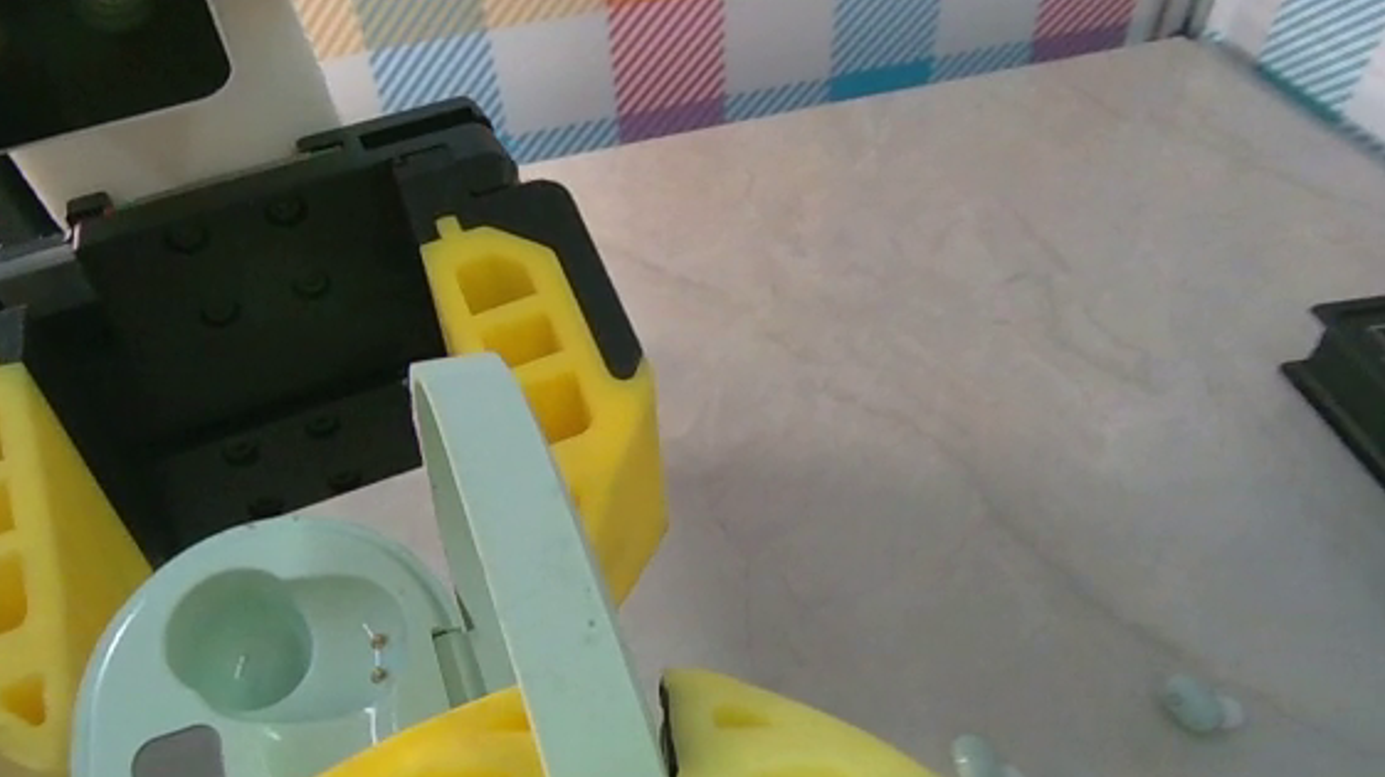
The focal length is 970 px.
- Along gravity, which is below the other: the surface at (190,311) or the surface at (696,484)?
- the surface at (696,484)
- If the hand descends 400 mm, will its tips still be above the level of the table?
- no
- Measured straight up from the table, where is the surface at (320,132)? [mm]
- 292 mm
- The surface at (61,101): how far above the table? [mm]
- 321 mm
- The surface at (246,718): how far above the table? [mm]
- 284 mm
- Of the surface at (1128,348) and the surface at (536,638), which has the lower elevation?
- the surface at (1128,348)
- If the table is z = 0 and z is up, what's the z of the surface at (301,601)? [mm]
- 287 mm
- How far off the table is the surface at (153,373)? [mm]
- 268 mm
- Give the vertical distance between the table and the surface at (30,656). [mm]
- 280 mm
